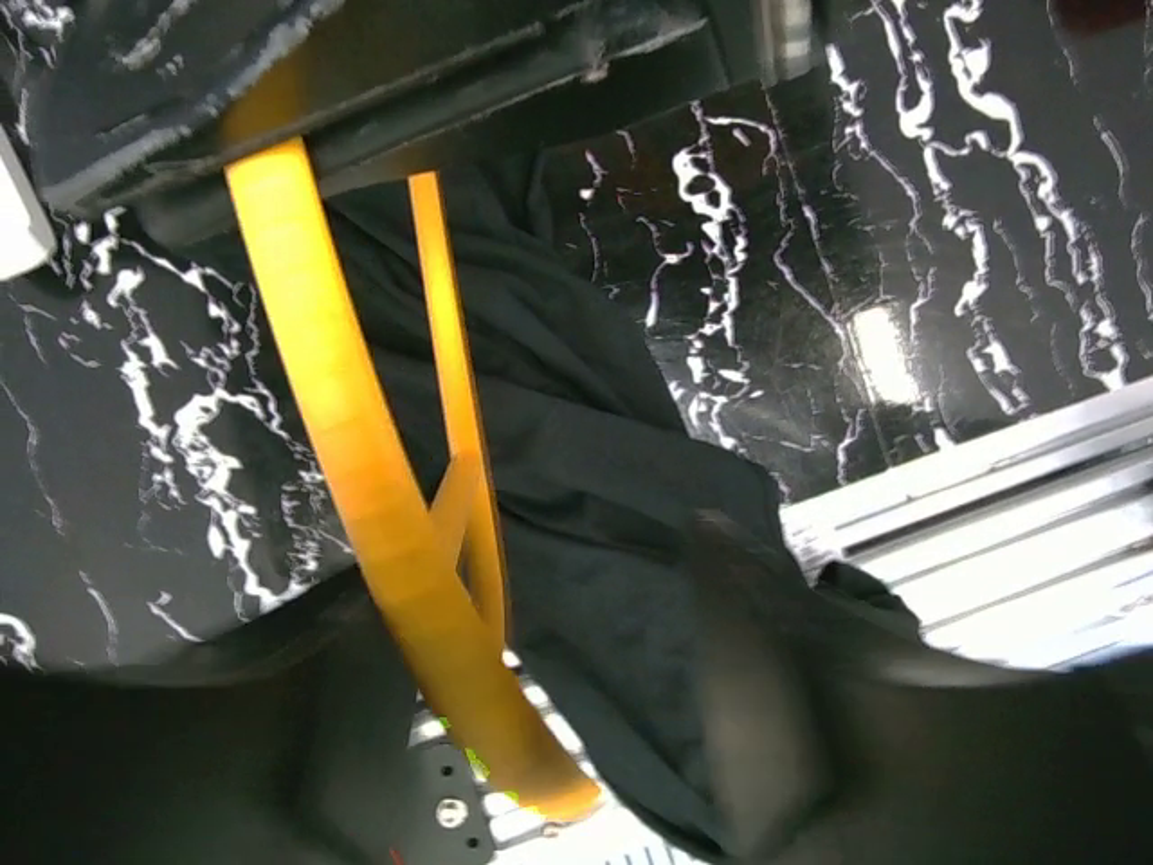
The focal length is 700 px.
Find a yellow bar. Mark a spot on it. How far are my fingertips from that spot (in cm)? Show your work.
Where the fingertips would meet: at (570, 530), depth ≈ 14.9 cm
Yellow bar: at (422, 599), depth ≈ 8.9 cm
Ahead = object depth - fingertip depth = 8.9 - 14.9 = -6.0 cm
Right of the fingertips ≈ -1.8 cm
Down from the fingertips ≈ 0.1 cm
Distance = √(ahead² + right² + down²) = √((-6.0)² + (-1.8)² + 0.1²) = 6.3 cm
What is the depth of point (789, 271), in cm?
38.4
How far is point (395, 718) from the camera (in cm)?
11.1
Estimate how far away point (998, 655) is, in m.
0.384
